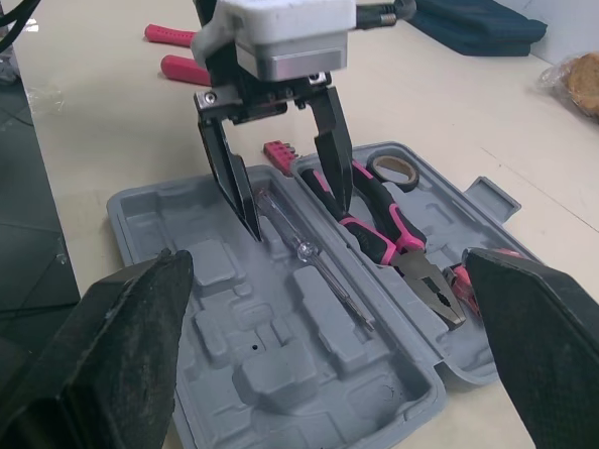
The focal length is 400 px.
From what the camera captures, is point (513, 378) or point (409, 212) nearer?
point (513, 378)

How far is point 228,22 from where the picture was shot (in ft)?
0.557

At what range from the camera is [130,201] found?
0.843 feet

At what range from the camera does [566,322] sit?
0.062 metres

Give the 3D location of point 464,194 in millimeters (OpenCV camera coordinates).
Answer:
(134, -25, 321)

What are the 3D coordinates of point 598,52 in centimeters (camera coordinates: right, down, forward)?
(43.7, -25.0, 57.1)

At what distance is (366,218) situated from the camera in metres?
0.293

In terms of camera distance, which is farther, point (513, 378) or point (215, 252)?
point (215, 252)

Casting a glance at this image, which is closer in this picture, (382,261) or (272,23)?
(272,23)

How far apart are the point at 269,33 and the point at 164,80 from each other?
1.062 ft

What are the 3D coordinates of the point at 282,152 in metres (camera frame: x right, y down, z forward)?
(-0.014, -0.063, 0.346)

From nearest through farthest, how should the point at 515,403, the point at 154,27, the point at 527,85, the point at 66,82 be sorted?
the point at 515,403, the point at 66,82, the point at 154,27, the point at 527,85

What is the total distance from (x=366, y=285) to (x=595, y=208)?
30.7 cm

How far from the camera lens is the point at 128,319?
0.212 ft

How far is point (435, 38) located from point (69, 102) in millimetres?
621

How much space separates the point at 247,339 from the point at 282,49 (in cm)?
14.1

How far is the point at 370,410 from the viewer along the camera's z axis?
196mm

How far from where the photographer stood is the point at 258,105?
21.7 cm

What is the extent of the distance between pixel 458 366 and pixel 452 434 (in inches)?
1.38

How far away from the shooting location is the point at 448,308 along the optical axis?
240mm

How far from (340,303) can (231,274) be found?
64 mm

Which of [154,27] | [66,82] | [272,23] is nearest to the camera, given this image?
[272,23]

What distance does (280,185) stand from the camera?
0.291 meters
